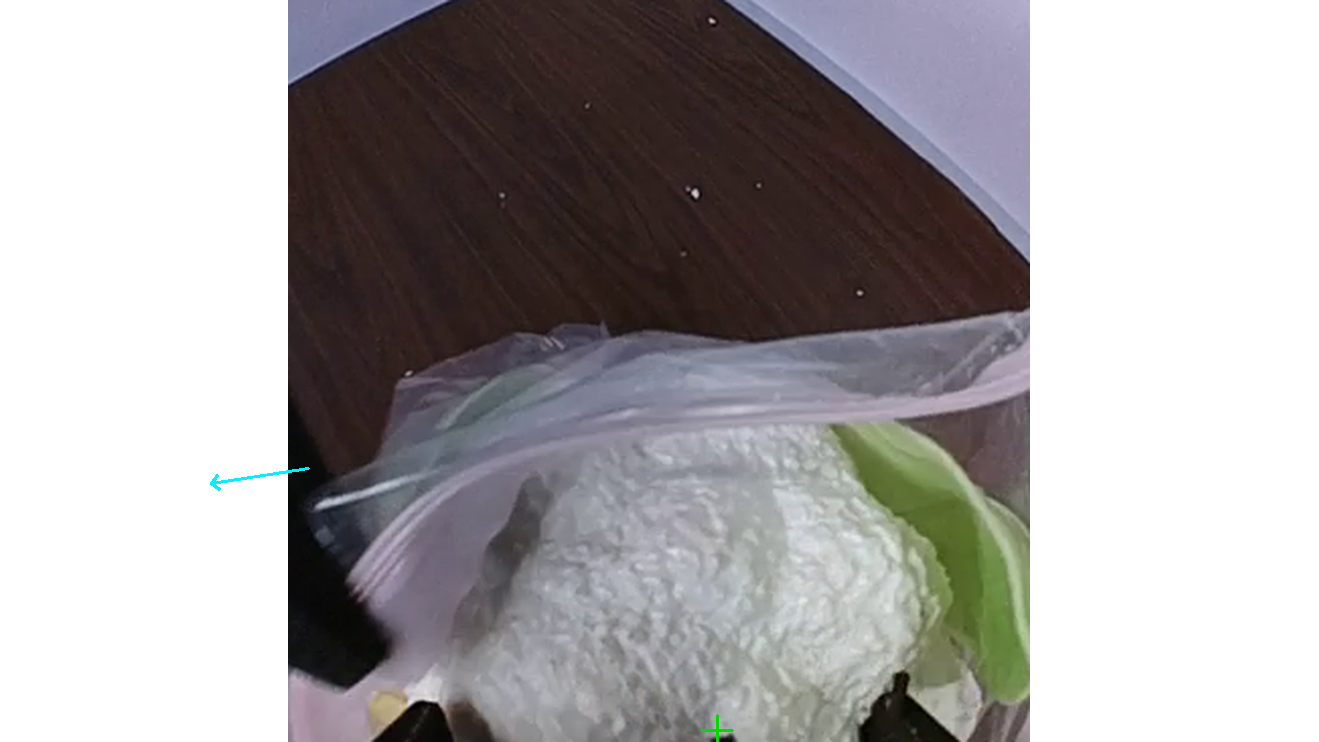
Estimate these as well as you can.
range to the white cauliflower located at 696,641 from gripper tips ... 1.9cm.
